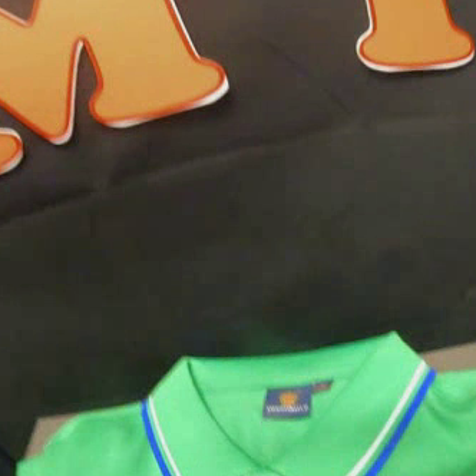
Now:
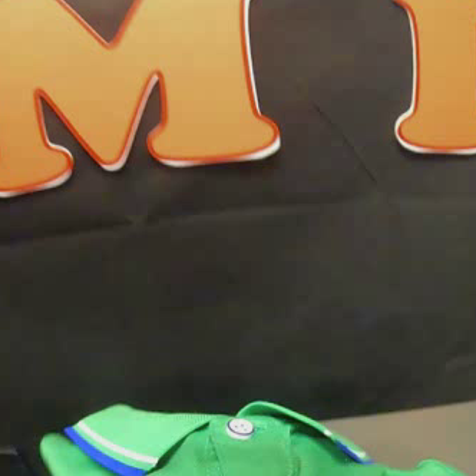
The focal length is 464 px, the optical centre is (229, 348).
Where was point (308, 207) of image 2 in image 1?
[280, 142]
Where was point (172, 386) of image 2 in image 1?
[180, 346]
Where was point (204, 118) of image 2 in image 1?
[141, 73]
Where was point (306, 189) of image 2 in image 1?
[271, 126]
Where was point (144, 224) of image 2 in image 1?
[109, 188]
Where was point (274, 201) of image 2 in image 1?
[240, 143]
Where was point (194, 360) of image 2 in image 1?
[195, 319]
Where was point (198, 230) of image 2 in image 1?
[168, 184]
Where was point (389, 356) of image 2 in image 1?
[403, 291]
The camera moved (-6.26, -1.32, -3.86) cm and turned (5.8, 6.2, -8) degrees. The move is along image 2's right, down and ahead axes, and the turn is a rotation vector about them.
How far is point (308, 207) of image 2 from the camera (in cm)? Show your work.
Match in image 1: (280, 142)
Lens distortion: too large to triangulate
Depth ≈ 57.0 cm
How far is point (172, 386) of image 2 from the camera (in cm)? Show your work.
Match in image 1: (180, 346)
Lens distortion: too large to triangulate
Depth ≈ 69.9 cm
